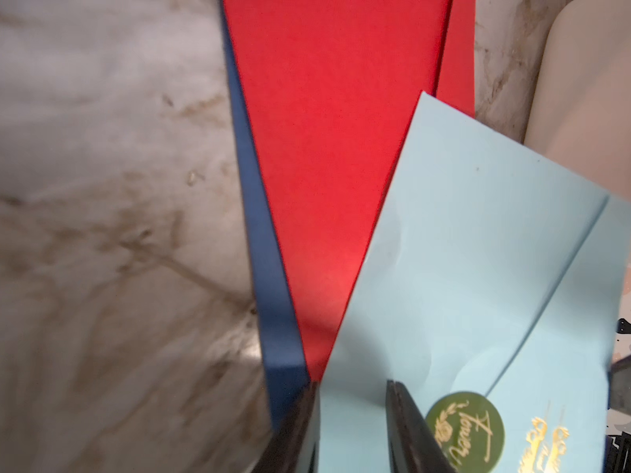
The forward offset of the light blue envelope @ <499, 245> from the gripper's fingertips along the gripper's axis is 1.0 in.
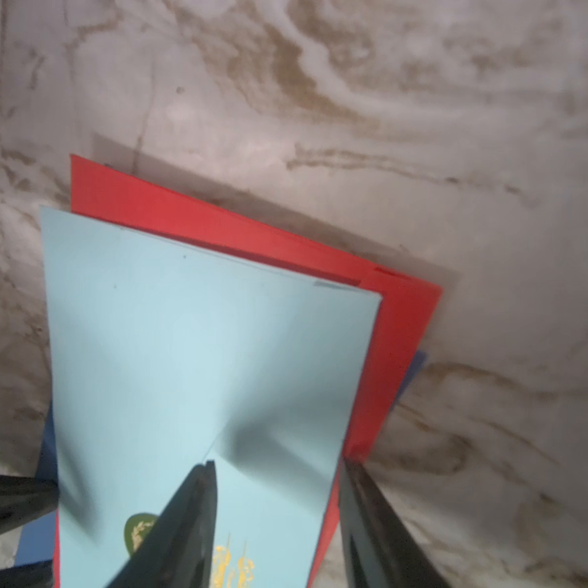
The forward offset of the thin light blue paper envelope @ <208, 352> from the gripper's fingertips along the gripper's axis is 0.8 in.
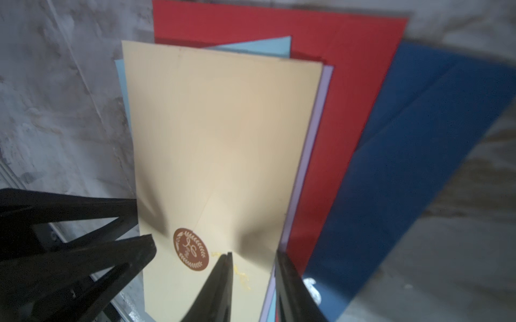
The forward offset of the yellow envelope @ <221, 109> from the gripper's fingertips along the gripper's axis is 0.9 in.
